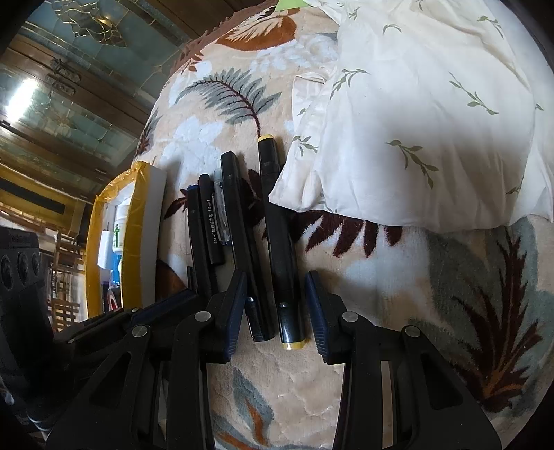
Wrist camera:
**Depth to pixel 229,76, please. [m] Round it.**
0.22

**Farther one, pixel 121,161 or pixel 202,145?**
pixel 121,161

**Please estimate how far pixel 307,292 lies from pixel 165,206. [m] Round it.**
0.18

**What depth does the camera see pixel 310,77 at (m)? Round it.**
0.13

